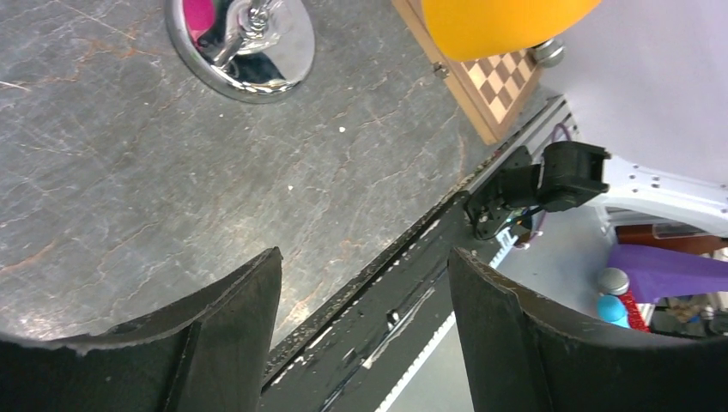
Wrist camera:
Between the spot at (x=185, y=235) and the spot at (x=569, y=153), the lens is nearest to the spot at (x=185, y=235).
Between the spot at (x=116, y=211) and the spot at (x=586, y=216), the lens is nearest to the spot at (x=116, y=211).
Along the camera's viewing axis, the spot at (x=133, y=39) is 12.6 inches out.
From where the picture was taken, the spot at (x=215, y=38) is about 13.6 inches away.
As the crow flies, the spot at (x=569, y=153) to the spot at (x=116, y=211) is 20.0 inches.
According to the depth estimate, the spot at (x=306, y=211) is 15.8 inches from the camera.
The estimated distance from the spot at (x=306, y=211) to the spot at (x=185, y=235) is 4.8 inches.
